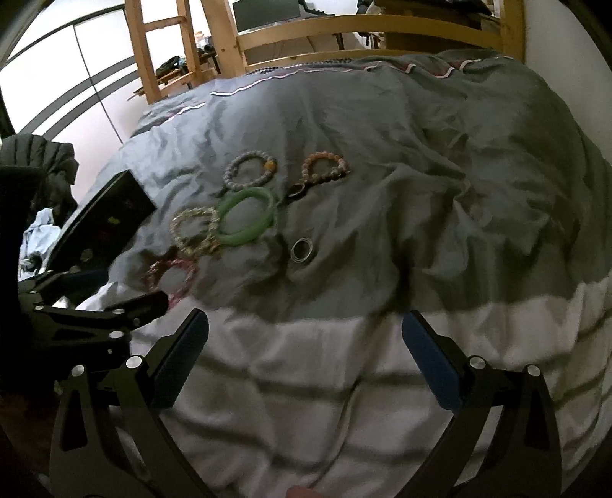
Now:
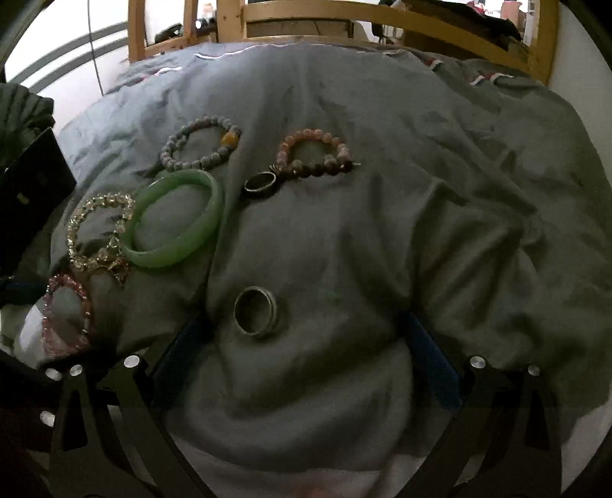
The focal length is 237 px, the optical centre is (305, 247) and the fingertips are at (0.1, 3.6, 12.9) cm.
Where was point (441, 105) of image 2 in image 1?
[402, 116]
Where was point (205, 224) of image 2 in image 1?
[267, 216]
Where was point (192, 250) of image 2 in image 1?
[263, 230]
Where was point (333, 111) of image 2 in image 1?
[332, 134]
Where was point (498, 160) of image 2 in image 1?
[450, 144]
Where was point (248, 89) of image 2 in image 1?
[270, 124]
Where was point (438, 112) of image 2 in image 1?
[400, 122]
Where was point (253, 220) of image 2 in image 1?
[295, 210]
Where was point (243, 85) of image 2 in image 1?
[265, 121]
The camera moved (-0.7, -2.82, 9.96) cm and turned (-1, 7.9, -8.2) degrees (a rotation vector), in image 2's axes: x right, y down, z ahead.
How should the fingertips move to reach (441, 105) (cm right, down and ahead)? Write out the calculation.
Match in image 1: (402, 116)
Lens distortion: too large to triangulate
Depth by eye ≈ 15.3 cm
Right of the camera ≈ 11.8 cm
Down from the camera ≈ -12.3 cm
Offset = (right, down, depth) - fingertips = (11.8, -12.3, 15.3) - (0.1, 3.6, 12.9) = (11.7, -15.9, 2.4) cm
Between the fingers? no
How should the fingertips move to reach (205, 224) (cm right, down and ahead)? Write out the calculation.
Match in image 1: (267, 216)
Lens distortion: too large to triangulate
Depth by eye ≈ 11.3 cm
Right of the camera ≈ -5.1 cm
Down from the camera ≈ -1.2 cm
Offset = (right, down, depth) - fingertips = (-5.1, -1.2, 11.3) - (0.1, 3.6, 12.9) = (-5.2, -4.8, -1.6) cm
Between the fingers? no
